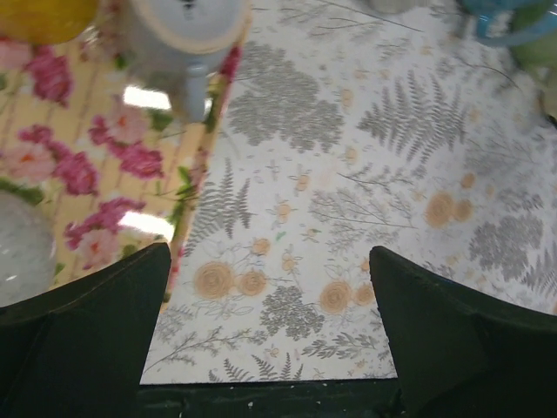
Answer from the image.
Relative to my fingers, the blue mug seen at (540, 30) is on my right.
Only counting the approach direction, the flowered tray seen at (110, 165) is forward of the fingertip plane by 12.2 centimetres.
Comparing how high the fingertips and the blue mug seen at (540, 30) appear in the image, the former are lower.
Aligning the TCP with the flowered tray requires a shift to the left.
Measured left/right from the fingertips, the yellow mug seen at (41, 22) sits 14.3 centimetres left.
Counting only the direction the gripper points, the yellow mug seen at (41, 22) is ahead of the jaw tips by 14.3 centimetres.
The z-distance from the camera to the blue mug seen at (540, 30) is 30.0 centimetres.
